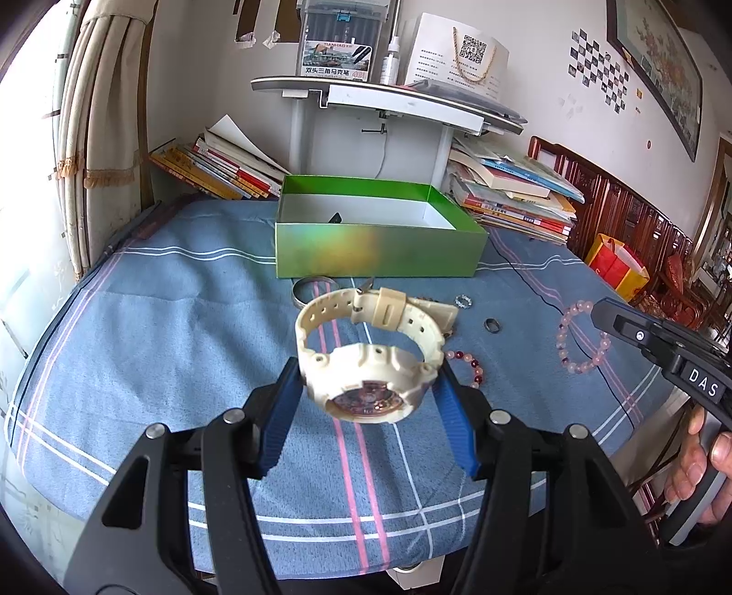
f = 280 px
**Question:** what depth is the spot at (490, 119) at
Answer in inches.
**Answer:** approx. 14.7 inches

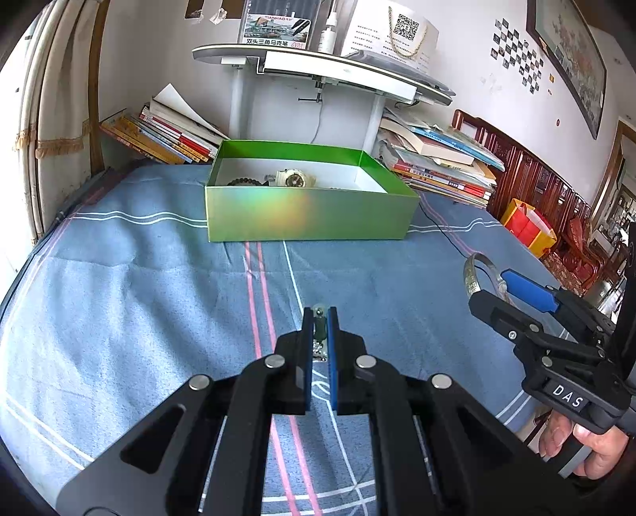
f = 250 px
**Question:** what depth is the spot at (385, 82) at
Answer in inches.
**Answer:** approx. 12.0 inches

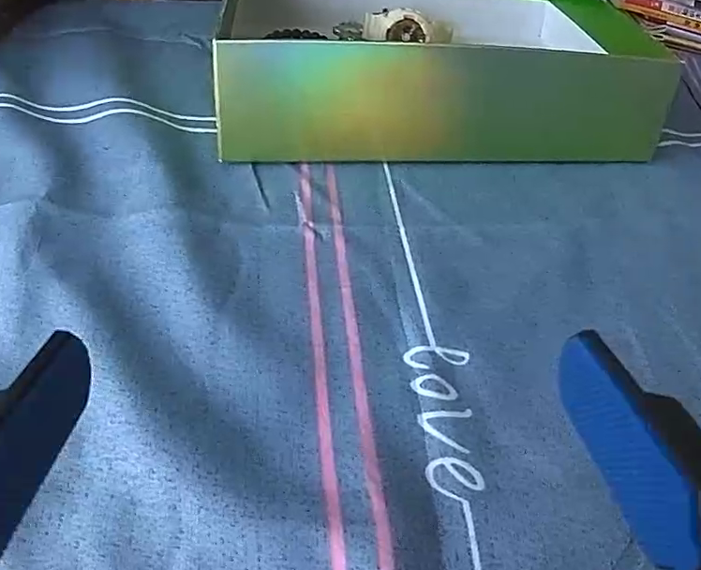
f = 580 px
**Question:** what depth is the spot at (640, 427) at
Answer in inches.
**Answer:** approx. 3.3 inches

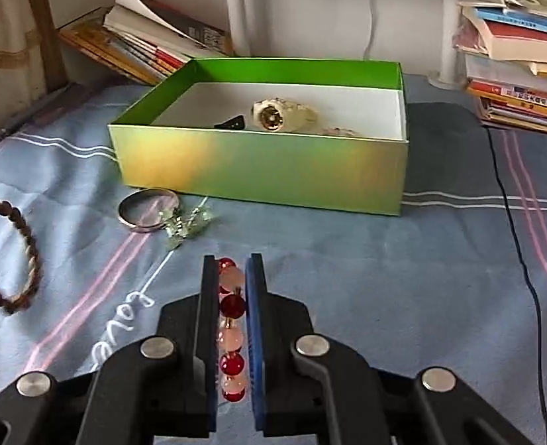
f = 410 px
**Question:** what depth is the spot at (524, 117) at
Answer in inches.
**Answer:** approx. 16.3 inches

